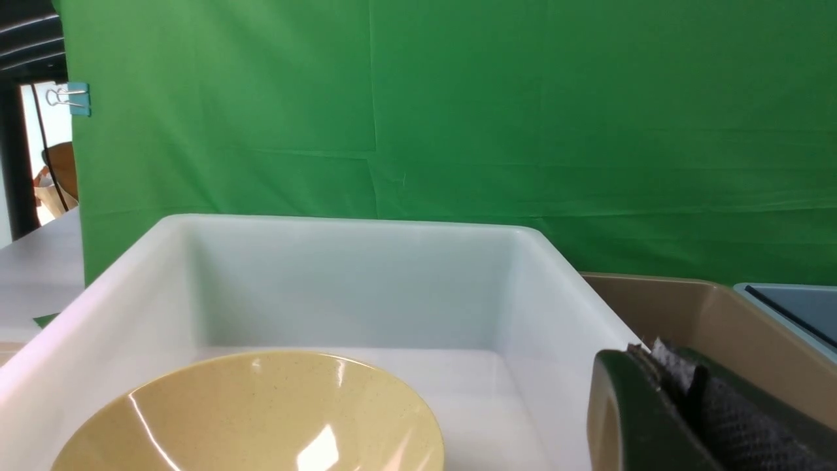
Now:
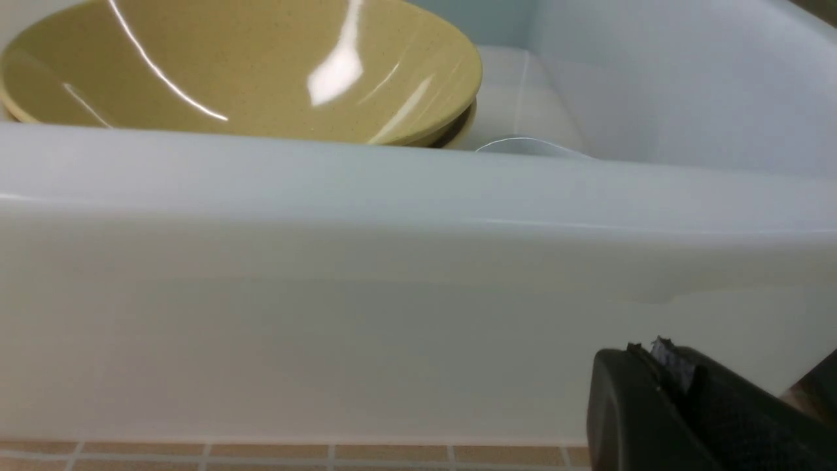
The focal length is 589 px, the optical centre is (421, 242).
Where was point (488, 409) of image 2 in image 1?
out of view
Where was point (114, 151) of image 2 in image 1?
out of view
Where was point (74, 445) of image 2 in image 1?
out of view
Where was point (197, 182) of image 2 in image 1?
out of view
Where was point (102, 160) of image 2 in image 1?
out of view
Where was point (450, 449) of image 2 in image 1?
out of view
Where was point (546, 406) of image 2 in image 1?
out of view
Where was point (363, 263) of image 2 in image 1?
out of view
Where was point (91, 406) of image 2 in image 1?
out of view
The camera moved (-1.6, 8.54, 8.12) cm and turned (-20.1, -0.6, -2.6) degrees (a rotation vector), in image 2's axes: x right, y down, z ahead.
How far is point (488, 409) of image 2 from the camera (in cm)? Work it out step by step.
Match in image 1: out of view, so can't triangulate
Depth by eye ≈ 22.5 cm
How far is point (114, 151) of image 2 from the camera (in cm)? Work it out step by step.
Match in image 1: out of view, so can't triangulate
Depth by eye ≈ 14.0 cm
